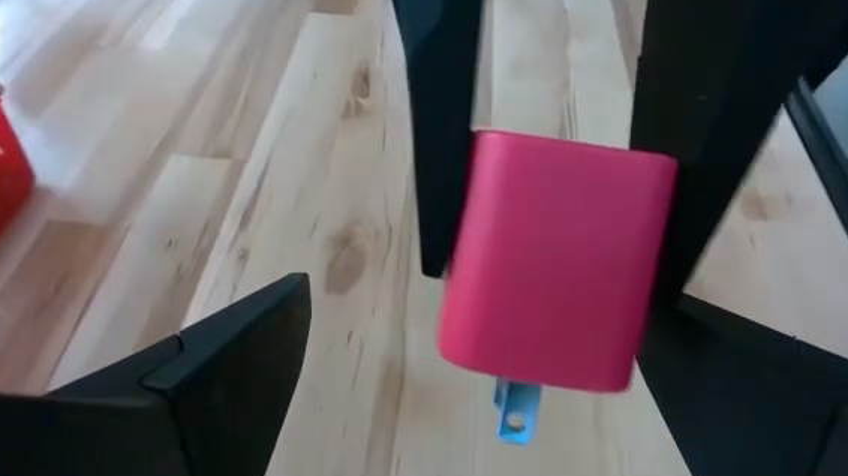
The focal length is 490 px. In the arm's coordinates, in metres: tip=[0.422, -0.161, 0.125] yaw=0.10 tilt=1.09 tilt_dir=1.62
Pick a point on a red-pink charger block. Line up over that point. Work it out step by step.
Red-pink charger block: at (567, 199)
Where the gripper would land: (467, 305)
Error right in the picture ≈ 0.007 m
Error up in the picture ≈ -0.010 m (measured in the arm's xy plane; from this camera angle, the point appears above the landing spot)
Picture right, in the arm's axes = (cos(yaw), sin(yaw)) = (cos(0.10), sin(0.10)) = (0.995, 0.100)
Picture up, in the arm's axes = (-sin(yaw), cos(yaw)) = (-0.100, 0.995)
Move = error right × picture right + error up × picture up = 0.007 × (0.995, 0.100) + (-0.010) × (-0.100, 0.995) = (0.008, -0.009) m
Goal = tip + move = (0.422, -0.161) + (0.008, -0.009) = (0.430, -0.170) m
Length of the move = √(0.008² + (-0.009)²) = 0.012 m
Lined up already (within 0.02 m)? 0.012 < 0.02, so yes
